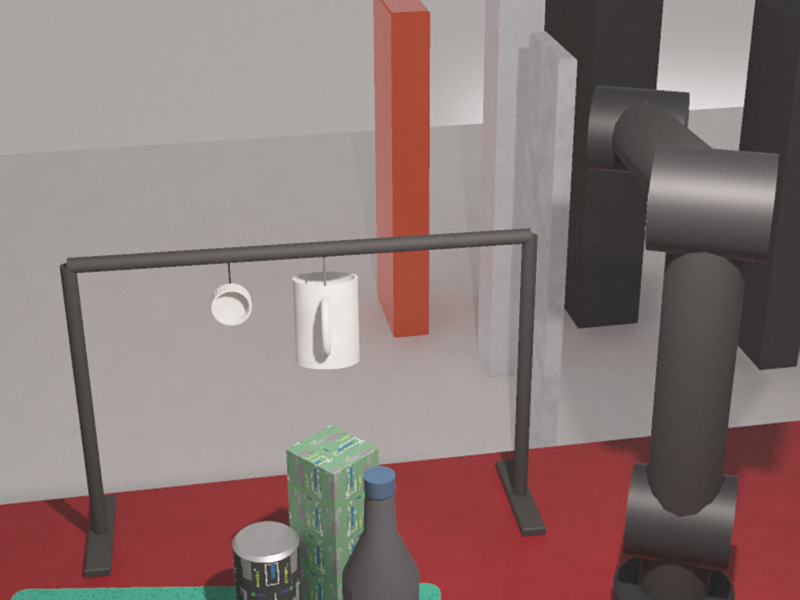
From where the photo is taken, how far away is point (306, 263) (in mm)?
4633

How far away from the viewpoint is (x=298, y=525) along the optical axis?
1.511m

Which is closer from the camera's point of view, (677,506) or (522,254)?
(677,506)

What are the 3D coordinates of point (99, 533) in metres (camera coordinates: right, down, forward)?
(-0.372, 0.289, 1.672)

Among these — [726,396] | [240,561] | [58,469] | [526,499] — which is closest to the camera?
[726,396]

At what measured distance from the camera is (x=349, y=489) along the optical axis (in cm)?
146.3

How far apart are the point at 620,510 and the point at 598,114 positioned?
50.6 cm

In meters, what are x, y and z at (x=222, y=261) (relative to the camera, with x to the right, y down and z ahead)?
(-0.202, -0.044, 1.539)

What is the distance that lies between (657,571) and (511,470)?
338mm

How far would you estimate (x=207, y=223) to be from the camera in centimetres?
495.9

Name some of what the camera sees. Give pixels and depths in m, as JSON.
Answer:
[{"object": "cap", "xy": [231, 304], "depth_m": 1.570}]

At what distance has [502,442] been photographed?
11.772 feet

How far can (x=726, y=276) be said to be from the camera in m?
1.297

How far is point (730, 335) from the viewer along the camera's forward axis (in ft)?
4.389

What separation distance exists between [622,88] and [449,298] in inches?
107.28

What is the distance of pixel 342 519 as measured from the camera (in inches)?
57.86

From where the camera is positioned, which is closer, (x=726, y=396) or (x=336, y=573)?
(x=726, y=396)

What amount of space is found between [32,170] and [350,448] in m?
4.299
